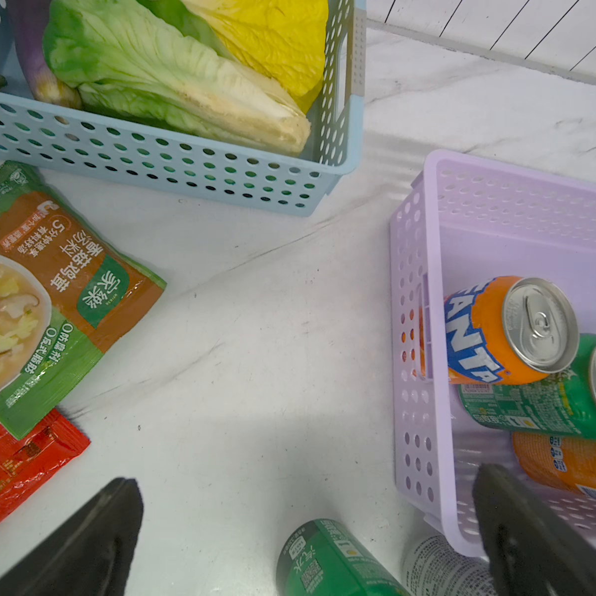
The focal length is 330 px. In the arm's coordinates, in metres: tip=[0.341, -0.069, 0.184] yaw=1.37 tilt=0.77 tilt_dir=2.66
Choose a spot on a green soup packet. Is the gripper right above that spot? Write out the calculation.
Green soup packet: pixel (16, 294)
Where the gripper would land: (232, 431)
Offset right in the image ≈ -0.146 m
Offset up in the image ≈ 0.085 m
Image right, in the arm's axes = (cos(yaw), sin(yaw)) = (cos(1.37), sin(1.37)) = (0.199, 0.980)
Image up, in the arm's axes = (-sin(yaw), cos(yaw)) = (-0.980, 0.199)
Move = offset right * image right + offset up * image up = -0.146 * (0.199, 0.980) + 0.085 * (-0.980, 0.199) = (-0.112, -0.126) m
Target = tip + move = (0.341, -0.069) + (-0.112, -0.126) = (0.229, -0.195) m
Length of the move = sqrt((-0.112)^2 + (-0.126)^2) = 0.169 m
Lined up (within 0.02 m)? 0.169 >= 0.02, so no
